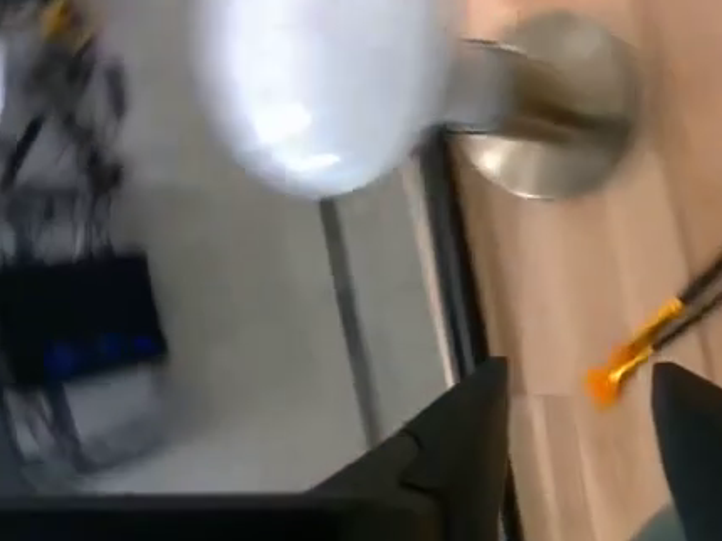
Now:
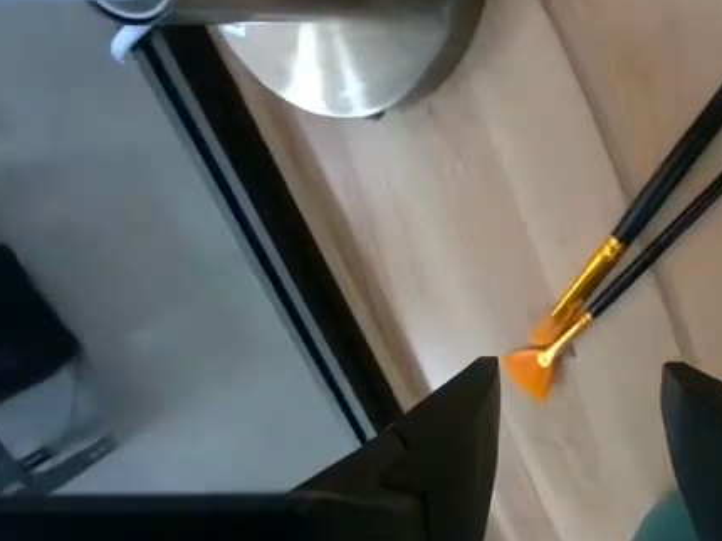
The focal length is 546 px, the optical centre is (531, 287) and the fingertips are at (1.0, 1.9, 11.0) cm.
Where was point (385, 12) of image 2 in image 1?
[573, 145]
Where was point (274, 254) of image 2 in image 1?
[452, 273]
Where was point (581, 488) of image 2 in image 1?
[619, 487]
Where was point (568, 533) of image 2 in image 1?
[601, 526]
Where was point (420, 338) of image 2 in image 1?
[529, 348]
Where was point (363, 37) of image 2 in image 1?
[552, 155]
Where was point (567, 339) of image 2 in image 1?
[632, 364]
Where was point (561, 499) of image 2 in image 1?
[602, 495]
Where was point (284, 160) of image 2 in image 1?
[470, 214]
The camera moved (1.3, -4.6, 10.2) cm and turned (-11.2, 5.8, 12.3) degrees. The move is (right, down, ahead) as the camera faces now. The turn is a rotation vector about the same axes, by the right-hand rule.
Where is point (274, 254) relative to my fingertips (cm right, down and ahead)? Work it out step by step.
Same point in image 1: (452, 273)
Lens distortion: small
Corrected for the turn = (452, 273) rotated by (11.2, -5.8, -12.3) degrees = (379, 188)
Shift in x = 379 - 274 = 105 px
Pixels from centre = 379 - 531 = -152 px
Depth = (focal length * move right - pixels from centre * move ahead) / shift = (546 * 1.3 - (-152) * 10.2) / 105 = (709.8 - (-1550.4)) / 105 = 2260.2 / 105 = 21.5 cm
Right of the camera = (x - centre x) * depth / focal length = (274 - 531) * 21.5 / 546 = -10.1 cm
Down from the camera = (y - centre y) * depth / focal length = (254 - 287) * 21.5 / 546 = -1.3 cm
From the fingertips = (right, down, depth) - fingertips = (-10.1, -1.3, 21.5) - (1.0, 1.9, 11.0) = (-11.1, -3.2, 10.5) cm
Would closing now pinch that exact spot? no
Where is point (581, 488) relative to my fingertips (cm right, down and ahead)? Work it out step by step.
Same point in image 1: (619, 487)
Lens distortion: small
Corrected for the turn = (619, 487) rotated by (11.2, -5.8, -12.3) degrees = (588, 356)
Shift in y = 356 - 488 = -132 px
Pixels from centre = 356 - 287 = 69 px
Depth = (focal length * move down - pixels from centre * move ahead) / shift = (546 * (-4.6) - 69 * 10.2) / (-132) = (-2511.6 - 703.8) / (-132) = -3215.4 / (-132) = 24.4 cm
Right of the camera = (x - centre x) * depth / focal length = (581 - 531) * 24.4 / 546 = 2.2 cm
Down from the camera = (y - centre y) * depth / focal length = (488 - 287) * 24.4 / 546 = 9.0 cm
From the fingertips = (right, down, depth) - fingertips = (2.2, 9.0, 24.4) - (1.0, 1.9, 11.0) = (1.2, 7.1, 13.4) cm
Would closing now pinch that exact spot? no
